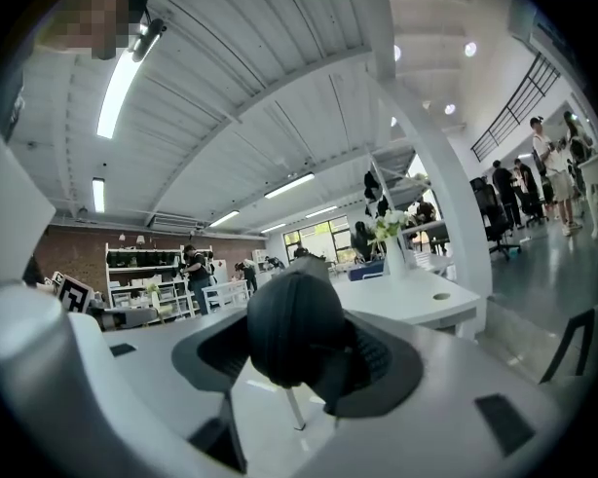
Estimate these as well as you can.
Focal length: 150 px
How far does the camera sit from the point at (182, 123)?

1.35m

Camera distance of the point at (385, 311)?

0.44m

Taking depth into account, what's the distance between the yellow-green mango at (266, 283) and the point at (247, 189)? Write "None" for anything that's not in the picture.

None

